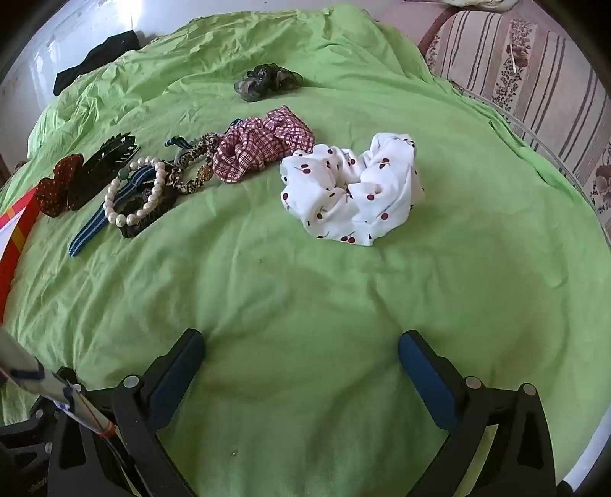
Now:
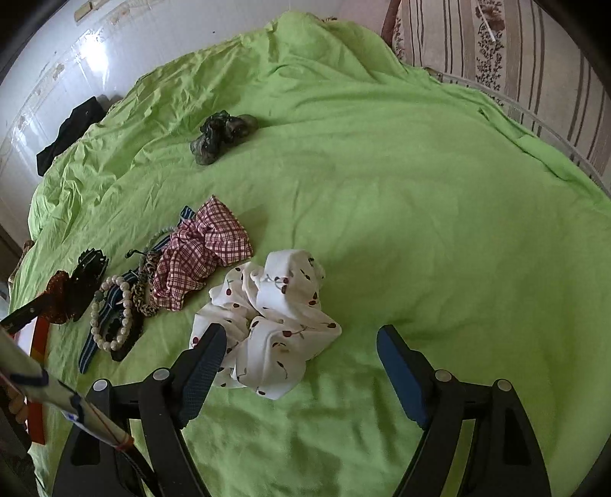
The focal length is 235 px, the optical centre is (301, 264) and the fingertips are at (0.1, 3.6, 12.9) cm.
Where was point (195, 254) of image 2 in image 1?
[265, 138]
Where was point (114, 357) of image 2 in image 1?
[127, 233]
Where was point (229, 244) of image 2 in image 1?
[300, 138]
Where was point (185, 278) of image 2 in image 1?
[254, 153]
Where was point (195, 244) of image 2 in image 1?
[266, 131]
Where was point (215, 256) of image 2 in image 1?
[285, 144]
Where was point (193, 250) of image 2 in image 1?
[264, 135]
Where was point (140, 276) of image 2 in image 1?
[180, 161]
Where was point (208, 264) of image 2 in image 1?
[276, 149]
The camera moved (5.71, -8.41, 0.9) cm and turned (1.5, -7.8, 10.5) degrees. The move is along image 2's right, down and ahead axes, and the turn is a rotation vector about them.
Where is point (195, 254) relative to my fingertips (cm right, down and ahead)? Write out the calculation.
Same point in image 1: (265, 138)
Lens distortion: too large to triangulate
Depth ≈ 16.3 cm
Right of the camera ≈ -7.9 cm
Down from the camera ≈ -0.7 cm
From the fingertips = (right, down, depth) - fingertips = (-7.9, -0.7, 16.3) - (0.1, 3.6, 12.9) = (-8.0, -4.3, 3.4) cm
If I closed now, would that point be between the fingertips? no
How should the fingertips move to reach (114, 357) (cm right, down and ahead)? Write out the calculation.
Same point in image 1: (127, 233)
Lens distortion: too large to triangulate
Depth ≈ 15.1 cm
Right of the camera ≈ -17.1 cm
Down from the camera ≈ 8.5 cm
From the fingertips = (right, down, depth) - fingertips = (-17.1, 8.5, 15.1) - (0.1, 3.6, 12.9) = (-17.2, 4.9, 2.2) cm
If I closed now, would that point be between the fingertips? no
